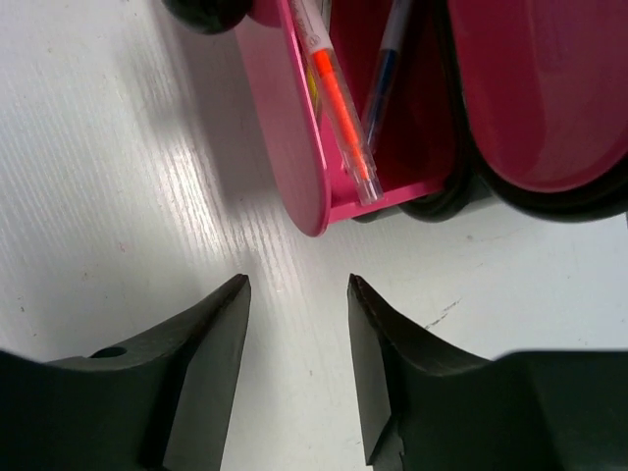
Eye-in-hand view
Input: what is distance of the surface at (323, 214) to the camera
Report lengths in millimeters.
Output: The surface at (323, 214) sits about 122 millimeters away.
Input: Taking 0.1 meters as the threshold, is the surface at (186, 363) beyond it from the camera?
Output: No
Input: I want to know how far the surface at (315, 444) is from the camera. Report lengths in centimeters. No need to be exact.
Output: Roughly 24 centimeters.
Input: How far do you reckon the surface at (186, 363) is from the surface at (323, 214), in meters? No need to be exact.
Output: About 0.06 meters apart.
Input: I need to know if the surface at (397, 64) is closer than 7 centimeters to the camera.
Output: No
